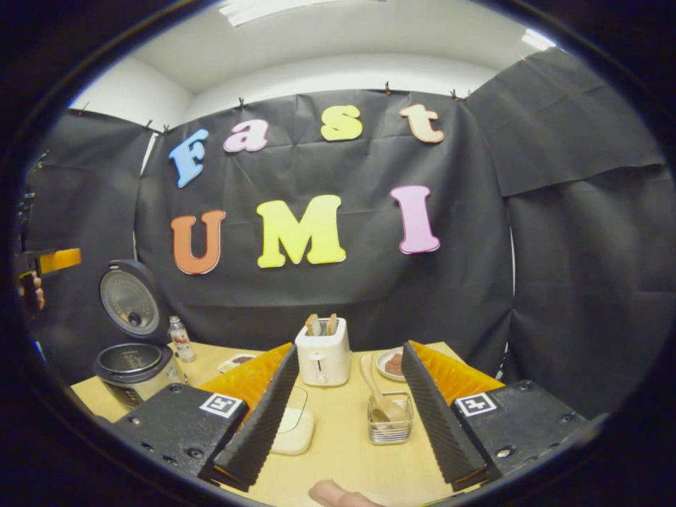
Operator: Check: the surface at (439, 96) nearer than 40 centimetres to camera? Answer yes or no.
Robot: no
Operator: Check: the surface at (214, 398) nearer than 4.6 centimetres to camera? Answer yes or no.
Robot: no
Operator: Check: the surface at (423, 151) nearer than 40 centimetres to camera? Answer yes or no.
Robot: no
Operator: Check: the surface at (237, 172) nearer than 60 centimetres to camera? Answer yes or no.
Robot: no
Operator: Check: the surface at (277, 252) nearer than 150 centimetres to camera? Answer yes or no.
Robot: yes
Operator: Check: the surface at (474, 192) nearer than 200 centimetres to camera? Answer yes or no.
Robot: yes
